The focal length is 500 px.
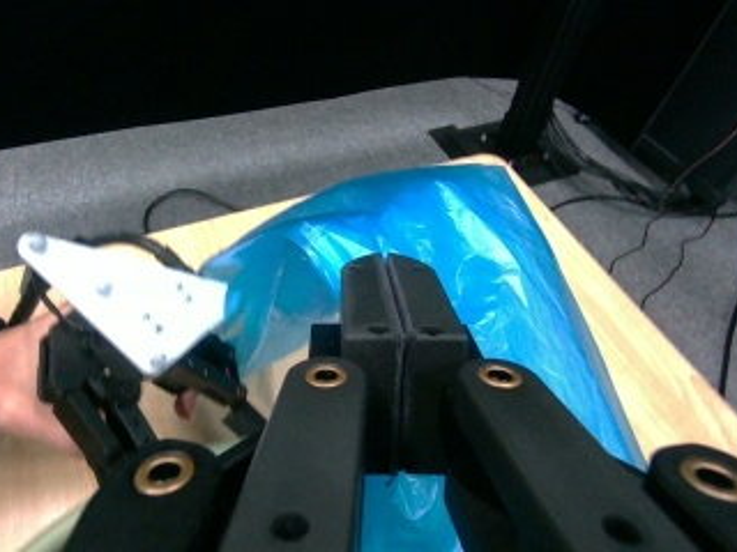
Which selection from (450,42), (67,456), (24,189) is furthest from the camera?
(450,42)

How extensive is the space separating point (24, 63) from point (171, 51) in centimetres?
33.5

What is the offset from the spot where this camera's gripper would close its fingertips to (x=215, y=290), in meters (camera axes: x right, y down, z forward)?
(-0.071, 0.000, 0.111)

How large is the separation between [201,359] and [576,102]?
1749 mm

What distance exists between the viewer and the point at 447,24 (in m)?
1.500

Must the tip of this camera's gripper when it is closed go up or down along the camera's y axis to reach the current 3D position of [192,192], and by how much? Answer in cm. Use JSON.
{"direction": "up", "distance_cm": 22.9}

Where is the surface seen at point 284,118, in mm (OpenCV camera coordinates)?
(-255, -478, 1499)

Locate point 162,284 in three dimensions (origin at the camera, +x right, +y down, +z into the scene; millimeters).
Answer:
(-89, 3, 209)

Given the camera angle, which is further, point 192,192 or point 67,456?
point 192,192

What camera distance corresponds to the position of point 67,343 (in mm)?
225

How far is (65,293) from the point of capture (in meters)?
0.181

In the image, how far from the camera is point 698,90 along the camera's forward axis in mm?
1355

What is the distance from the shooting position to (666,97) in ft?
4.704

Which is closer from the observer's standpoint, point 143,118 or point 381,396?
point 381,396

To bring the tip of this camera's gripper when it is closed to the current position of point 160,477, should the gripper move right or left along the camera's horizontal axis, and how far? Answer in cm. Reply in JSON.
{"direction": "left", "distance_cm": 2.5}

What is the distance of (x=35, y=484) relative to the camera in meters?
0.332

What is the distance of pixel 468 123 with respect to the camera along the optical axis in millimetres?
1575

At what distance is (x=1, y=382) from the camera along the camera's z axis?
24.8 cm

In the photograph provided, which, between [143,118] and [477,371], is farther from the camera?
[143,118]

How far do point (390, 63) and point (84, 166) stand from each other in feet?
3.064

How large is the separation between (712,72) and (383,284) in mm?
1568

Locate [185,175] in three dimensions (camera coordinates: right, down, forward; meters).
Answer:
(-0.495, -0.271, 1.319)

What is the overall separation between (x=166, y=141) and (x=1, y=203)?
453 millimetres

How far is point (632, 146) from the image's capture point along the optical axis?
62.49 inches

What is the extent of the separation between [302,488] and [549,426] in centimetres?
3.1

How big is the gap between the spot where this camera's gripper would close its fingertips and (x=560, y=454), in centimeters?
6.1

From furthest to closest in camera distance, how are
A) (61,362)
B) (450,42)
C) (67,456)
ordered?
(450,42)
(67,456)
(61,362)
